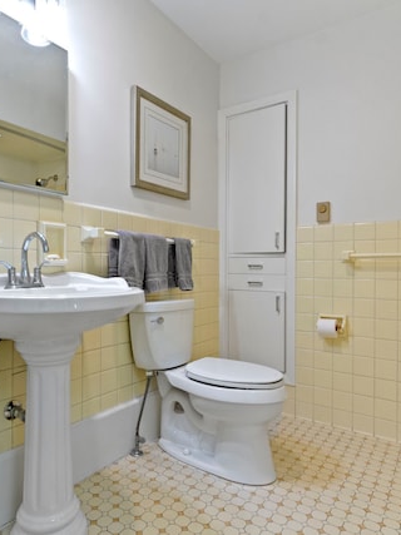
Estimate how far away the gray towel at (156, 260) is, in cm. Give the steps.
Edges: (155, 234), (155, 292)
Real size ≈ 27.6 cm
Size in the image = 292 − 234 = 58 px
Focal length ≈ 370 px
Distance = focal length × real size / size in the image = 370 × 27.6 / 58 = 176.1 cm
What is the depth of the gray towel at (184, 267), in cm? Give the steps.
Edges: (182, 238), (183, 290)
Real size ≈ 27.5 cm
Size in the image = √((183 − 182)² + (290 − 238)²) = 52 px
Distance = focal length × real size / size in the image = 370 × 27.5 / 52 = 195.7 cm
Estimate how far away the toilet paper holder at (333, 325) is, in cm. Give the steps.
Edges: (316, 326), (347, 326)
Real size ≈ 16.6 cm
Size in the image = 347 − 316 = 31 px
Distance = focal length × real size / size in the image = 370 × 16.6 / 31 = 198.1 cm
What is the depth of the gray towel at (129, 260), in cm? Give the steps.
Edges: (129, 231), (129, 285)
Real size ≈ 23.7 cm
Size in the image = 285 − 231 = 54 px
Distance = focal length × real size / size in the image = 370 × 23.7 / 54 = 162.4 cm
